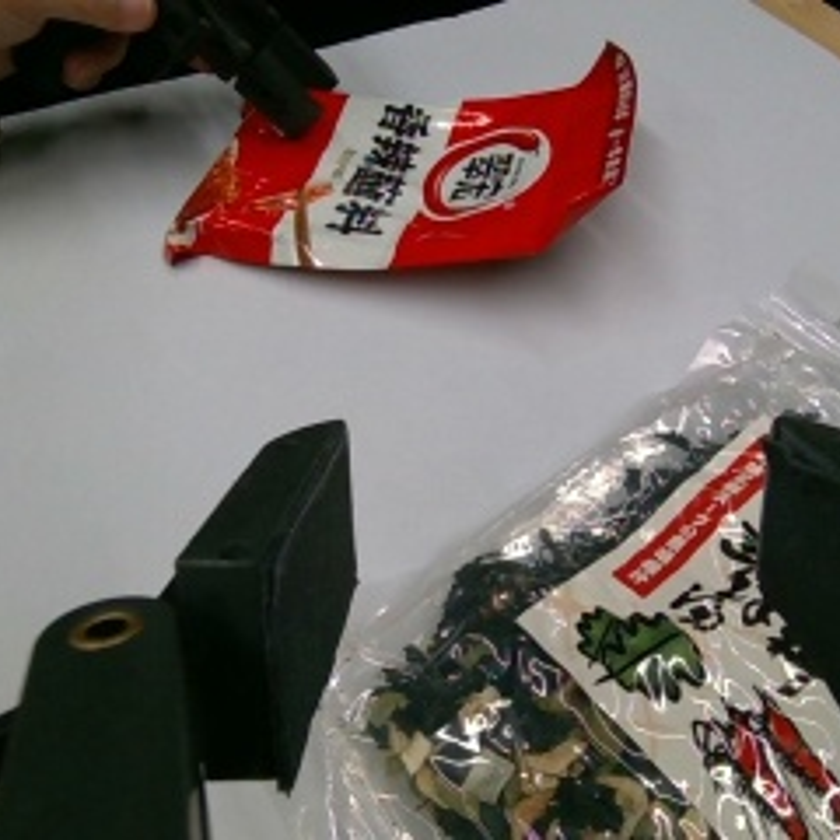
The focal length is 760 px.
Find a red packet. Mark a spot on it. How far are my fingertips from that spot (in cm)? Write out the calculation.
Where the fingertips would meet: pixel (552, 464), depth ≈ 11.2 cm
Red packet: pixel (407, 173), depth ≈ 38.1 cm
Forward = object depth - fingertip depth = 38.1 - 11.2 = 26.9 cm
Right of the fingertips ≈ -5.1 cm
Down from the fingertips ≈ -13.0 cm
Distance = √(forward² + right² + down²) = √(26.9² + (-5.1)² + (-13.0)²) = 30.3 cm
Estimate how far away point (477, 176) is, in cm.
37.8
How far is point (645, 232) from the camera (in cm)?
36.2
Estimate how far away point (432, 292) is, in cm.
33.8
